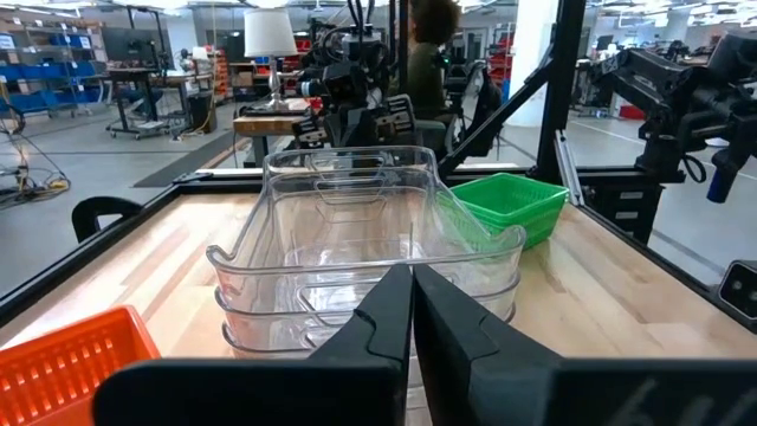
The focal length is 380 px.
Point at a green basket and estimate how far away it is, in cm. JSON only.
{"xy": [509, 200], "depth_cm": 60.1}
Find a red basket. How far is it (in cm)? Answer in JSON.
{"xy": [56, 367], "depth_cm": 26.2}
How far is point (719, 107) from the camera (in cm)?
62.0
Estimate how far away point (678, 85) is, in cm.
69.6
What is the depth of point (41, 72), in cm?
438.8
